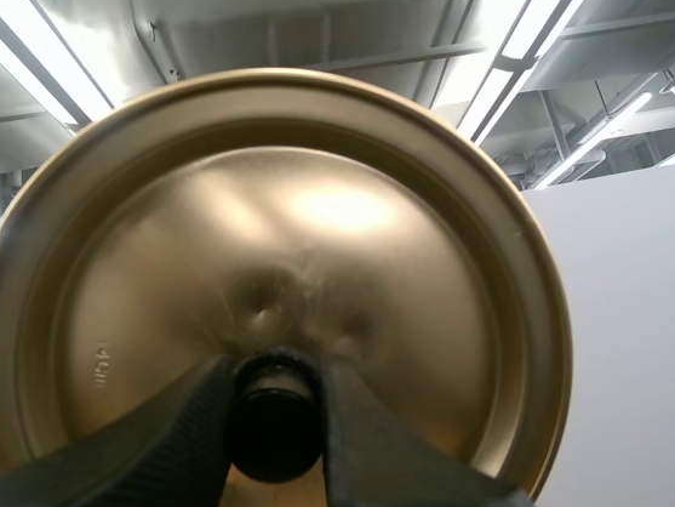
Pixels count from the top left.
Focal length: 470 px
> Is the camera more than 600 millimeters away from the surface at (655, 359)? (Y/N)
N.
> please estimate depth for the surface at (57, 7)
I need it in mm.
1712 millimeters or so.
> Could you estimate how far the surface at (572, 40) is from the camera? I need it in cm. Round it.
Its depth is about 250 centimeters.
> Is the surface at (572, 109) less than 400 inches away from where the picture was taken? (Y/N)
Y.
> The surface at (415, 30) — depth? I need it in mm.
Somewhere near 2164 millimeters.
